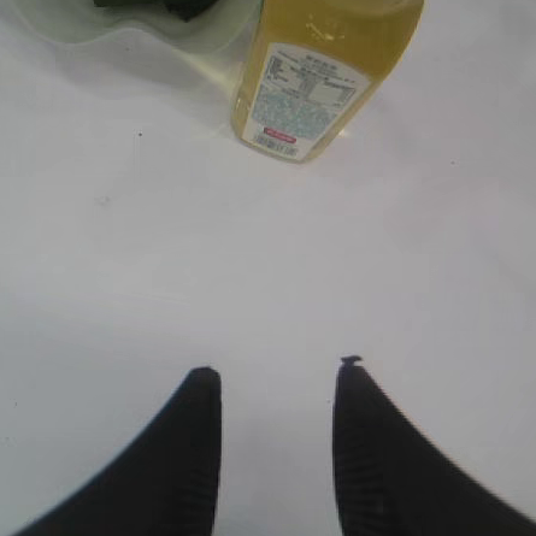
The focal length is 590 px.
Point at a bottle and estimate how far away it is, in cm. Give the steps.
Position in the image: (330, 41)
Edges: (251, 44), (383, 80)
Size in the image = sqrt((383 - 251)^2 + (80 - 44)^2) = 137 px
Physical size ≈ 5.6 cm
Distance from the camera = focal length * physical size / size in the image = 590 * 5.6 / 137 = 24.1 cm
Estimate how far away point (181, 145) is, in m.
0.34
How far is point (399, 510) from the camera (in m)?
0.07
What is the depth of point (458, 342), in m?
0.35
